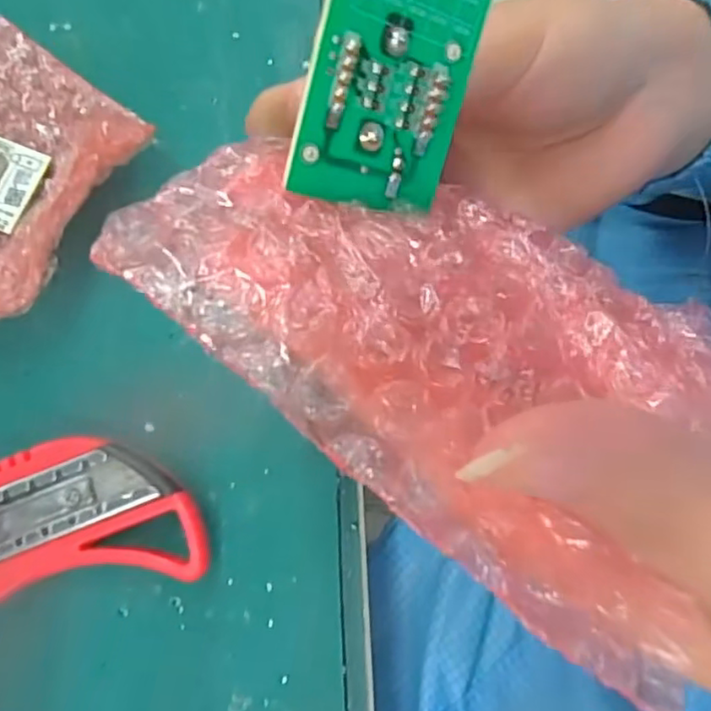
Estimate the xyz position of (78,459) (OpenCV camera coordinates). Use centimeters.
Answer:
(-7.9, 2.9, 17.6)

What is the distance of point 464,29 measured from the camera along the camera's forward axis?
0.367ft

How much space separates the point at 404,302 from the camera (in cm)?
10.2

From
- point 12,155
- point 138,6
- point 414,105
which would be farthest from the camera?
point 138,6

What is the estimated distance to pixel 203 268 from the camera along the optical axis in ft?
0.314

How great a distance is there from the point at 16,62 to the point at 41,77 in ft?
0.036

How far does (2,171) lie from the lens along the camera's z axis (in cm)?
20.6

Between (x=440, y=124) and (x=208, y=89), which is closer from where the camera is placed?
(x=440, y=124)

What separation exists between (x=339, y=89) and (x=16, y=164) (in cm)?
15.4

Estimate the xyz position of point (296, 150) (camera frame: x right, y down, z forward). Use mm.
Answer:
(-10, -35, 107)

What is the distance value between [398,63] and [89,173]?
11.5cm

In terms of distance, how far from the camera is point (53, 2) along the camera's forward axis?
229 millimetres

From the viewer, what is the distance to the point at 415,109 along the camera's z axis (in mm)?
113

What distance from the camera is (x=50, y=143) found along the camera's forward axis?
210 millimetres

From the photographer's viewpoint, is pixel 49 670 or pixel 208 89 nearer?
pixel 49 670

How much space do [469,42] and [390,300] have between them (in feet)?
0.168

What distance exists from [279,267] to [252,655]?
0.135 m

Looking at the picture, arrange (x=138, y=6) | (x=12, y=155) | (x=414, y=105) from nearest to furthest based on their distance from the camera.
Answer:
(x=414, y=105)
(x=12, y=155)
(x=138, y=6)

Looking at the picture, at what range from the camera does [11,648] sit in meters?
0.185

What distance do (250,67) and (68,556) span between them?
17.6 cm

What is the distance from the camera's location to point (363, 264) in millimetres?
103

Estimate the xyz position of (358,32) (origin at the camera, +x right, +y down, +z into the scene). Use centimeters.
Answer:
(0.0, -5.4, 10.4)

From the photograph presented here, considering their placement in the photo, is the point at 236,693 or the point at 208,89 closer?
the point at 236,693
